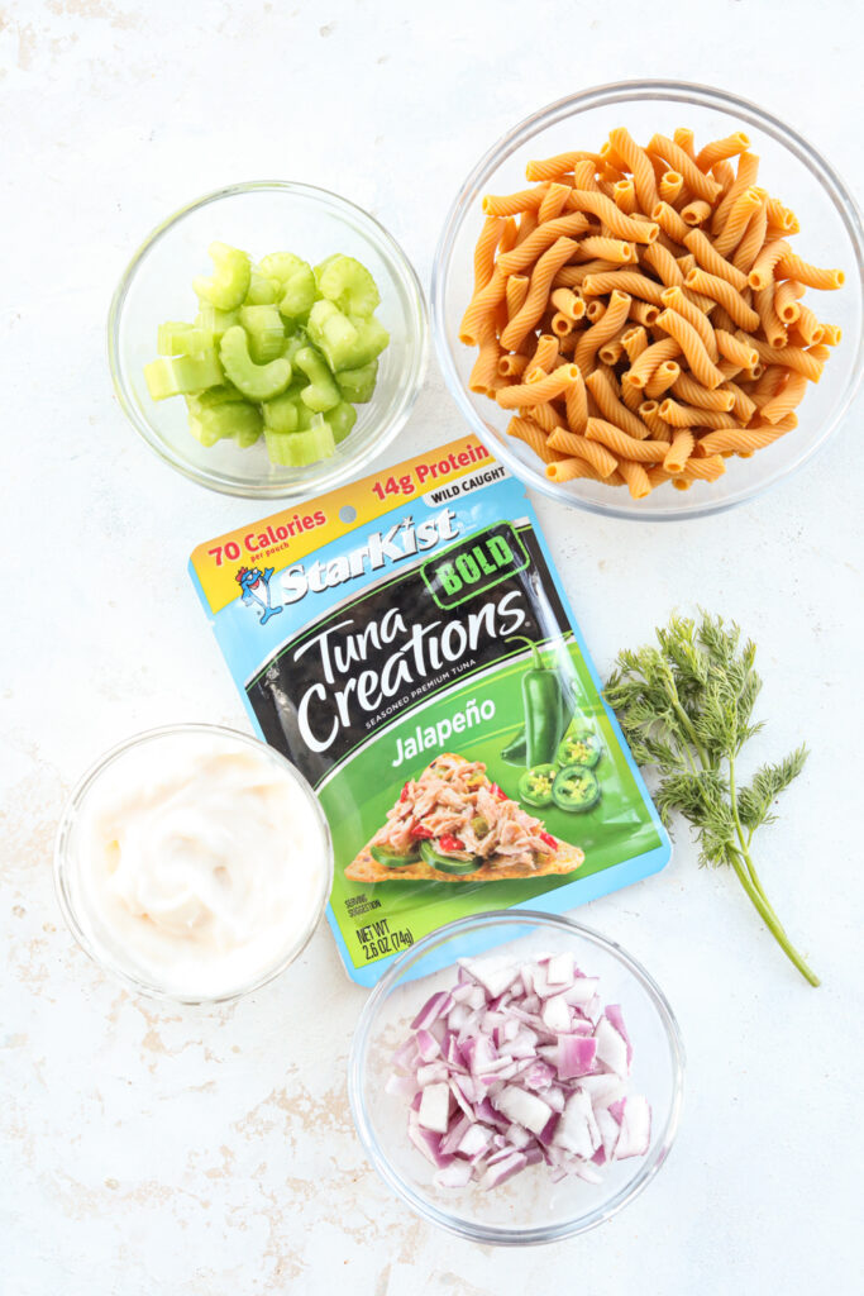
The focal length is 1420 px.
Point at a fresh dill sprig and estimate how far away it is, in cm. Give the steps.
Position in the image: (703, 744)
Edge pixels: (664, 628), (810, 982)
Size in pixels = √((810 − 664)² + (982 − 628)²) = 383 px
Physical size ≈ 12.3 cm
Depth = focal length × physical size / size in pixels = 1420 × 12.3 / 383 = 45.6 cm
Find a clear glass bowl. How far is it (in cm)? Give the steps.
Position in the image: (533, 1185)
Edge pixels: (486, 1242), (540, 915)
Size in pixels = √((540 − 486)² + (1242 − 915)²) = 331 px
Physical size ≈ 10.3 cm
Depth = focal length × physical size / size in pixels = 1420 × 10.3 / 331 = 44.2 cm
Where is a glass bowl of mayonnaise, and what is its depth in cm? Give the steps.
Position in the image: (192, 862)
Edge pixels: (122, 743), (265, 981)
Size in pixels = √((265 − 122)² + (981 − 743)²) = 278 px
Physical size ≈ 8.3 cm
Depth = focal length × physical size / size in pixels = 1420 × 8.3 / 278 = 42.4 cm
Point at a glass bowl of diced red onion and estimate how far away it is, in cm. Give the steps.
Position in the image: (518, 1078)
Edge pixels: (359, 1024), (676, 1133)
Size in pixels = √((676 − 359)² + (1133 − 1024)²) = 335 px
Physical size ≈ 10.2 cm
Depth = focal length × physical size / size in pixels = 1420 × 10.2 / 335 = 43.2 cm
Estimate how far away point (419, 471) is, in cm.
45.9
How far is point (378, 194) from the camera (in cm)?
46.0
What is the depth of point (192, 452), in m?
0.45
